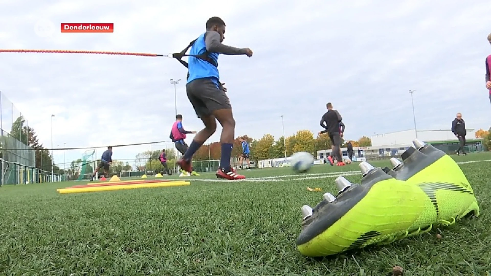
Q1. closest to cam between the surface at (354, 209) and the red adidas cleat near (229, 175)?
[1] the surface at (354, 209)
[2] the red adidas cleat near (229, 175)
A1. 1

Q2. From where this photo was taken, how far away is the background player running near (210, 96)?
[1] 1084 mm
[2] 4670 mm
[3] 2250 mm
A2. 2

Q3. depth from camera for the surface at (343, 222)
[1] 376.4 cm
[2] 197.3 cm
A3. 2

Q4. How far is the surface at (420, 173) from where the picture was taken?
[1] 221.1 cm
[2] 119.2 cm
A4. 1

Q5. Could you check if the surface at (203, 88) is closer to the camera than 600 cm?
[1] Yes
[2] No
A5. 1

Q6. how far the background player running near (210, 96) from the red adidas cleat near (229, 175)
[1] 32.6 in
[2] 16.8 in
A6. 1

